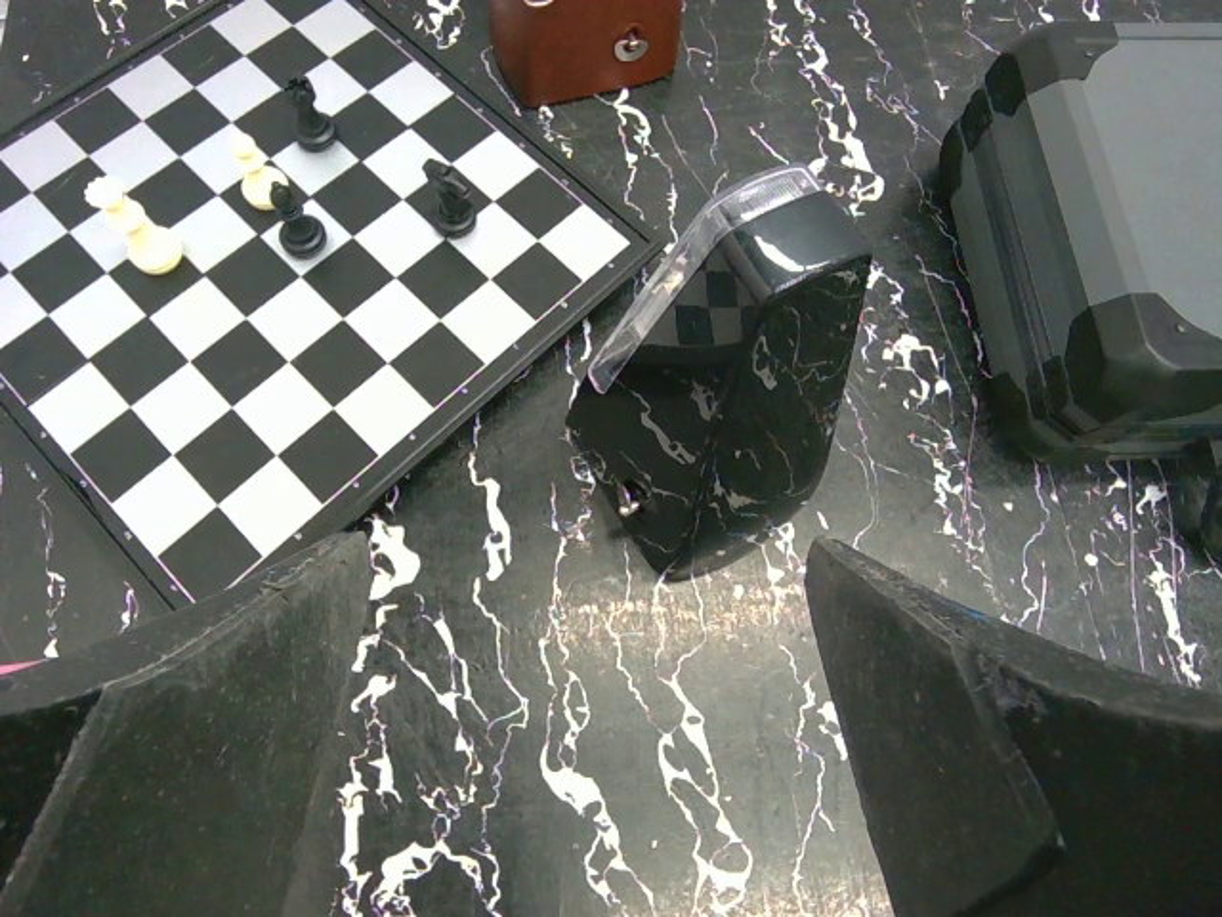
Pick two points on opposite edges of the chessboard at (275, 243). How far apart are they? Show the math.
True size ~ 30.0 cm
Endpoints: (43, 450), (457, 83)
Apparent size = sqrt((457 - 43)**2 + (450 - 83)**2) = 553 px
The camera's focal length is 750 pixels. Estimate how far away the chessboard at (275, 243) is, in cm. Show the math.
Distance = focal length * true size / apparent size = 750 * 30.0 / 553 = 40.7 cm
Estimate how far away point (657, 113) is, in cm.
46.8
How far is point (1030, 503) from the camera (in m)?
0.396
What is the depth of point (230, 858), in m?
0.064
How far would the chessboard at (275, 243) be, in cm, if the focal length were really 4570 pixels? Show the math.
Distance = focal length * true size / apparent size = 4570 * 30.0 / 553 = 247.9 cm
